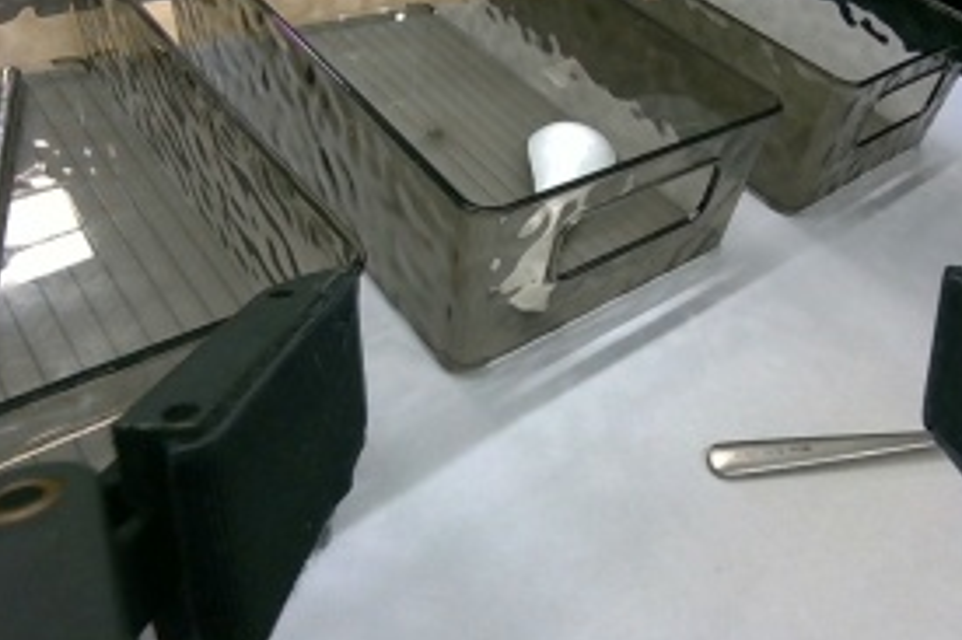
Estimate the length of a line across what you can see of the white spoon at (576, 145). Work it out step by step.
True size ≈ 3.9 cm
Edge pixels: (528, 163), (604, 136)
Apparent size = √((604 - 528)² + (163 - 136)²) = 81 px
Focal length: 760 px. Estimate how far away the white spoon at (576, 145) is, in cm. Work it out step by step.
Distance from the camera = focal length · true size / apparent size = 760 · 3.9 / 81 = 36.6 cm
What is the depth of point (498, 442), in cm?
25.2
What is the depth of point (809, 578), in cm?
23.7
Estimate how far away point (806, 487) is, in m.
0.262
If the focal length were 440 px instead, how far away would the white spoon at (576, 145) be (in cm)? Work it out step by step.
Distance from the camera = focal length · true size / apparent size = 440 · 3.9 / 81 = 21.2 cm
